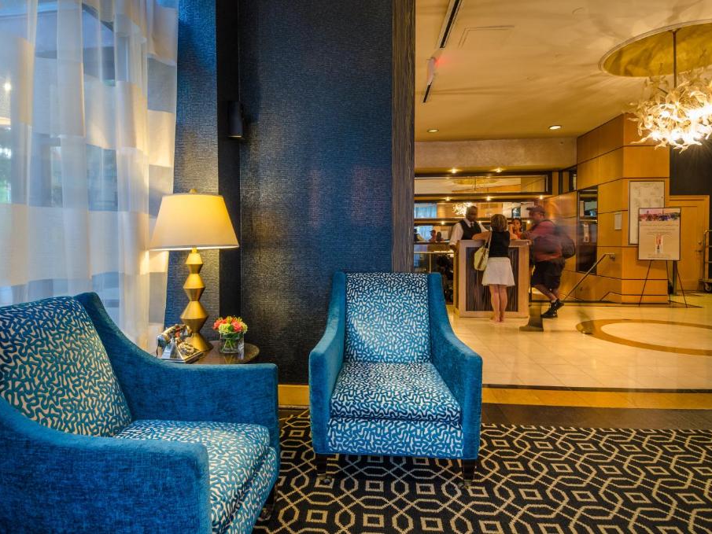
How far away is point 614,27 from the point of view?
4.16 m

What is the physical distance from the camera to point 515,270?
6.63 metres

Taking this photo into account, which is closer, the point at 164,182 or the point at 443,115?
the point at 164,182

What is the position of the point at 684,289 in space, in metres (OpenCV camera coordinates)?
(6.58, 0.44, 9.06)

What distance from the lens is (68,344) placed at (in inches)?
51.6

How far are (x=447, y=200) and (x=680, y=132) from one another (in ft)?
15.6

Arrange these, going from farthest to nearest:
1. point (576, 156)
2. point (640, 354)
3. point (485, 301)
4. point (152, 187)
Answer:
point (576, 156) → point (485, 301) → point (640, 354) → point (152, 187)

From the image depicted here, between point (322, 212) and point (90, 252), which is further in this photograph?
point (322, 212)

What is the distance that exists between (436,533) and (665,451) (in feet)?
4.79

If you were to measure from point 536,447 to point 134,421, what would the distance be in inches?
77.0

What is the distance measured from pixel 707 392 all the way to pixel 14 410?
406cm

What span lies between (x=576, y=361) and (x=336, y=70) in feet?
10.7

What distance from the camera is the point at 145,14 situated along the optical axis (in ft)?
7.15

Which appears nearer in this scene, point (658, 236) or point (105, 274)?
point (105, 274)

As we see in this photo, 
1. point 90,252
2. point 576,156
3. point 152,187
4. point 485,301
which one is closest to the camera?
point 90,252

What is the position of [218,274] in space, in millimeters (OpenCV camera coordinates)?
(-824, 42, 2575)

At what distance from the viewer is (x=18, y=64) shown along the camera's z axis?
52.9 inches

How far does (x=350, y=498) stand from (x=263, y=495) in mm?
541

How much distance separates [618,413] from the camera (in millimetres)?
2851

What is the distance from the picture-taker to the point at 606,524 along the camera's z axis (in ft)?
5.61

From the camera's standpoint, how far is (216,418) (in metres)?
1.59

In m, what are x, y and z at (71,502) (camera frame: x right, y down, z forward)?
(-0.66, 0.55, 0.99)

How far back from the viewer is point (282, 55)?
2896mm
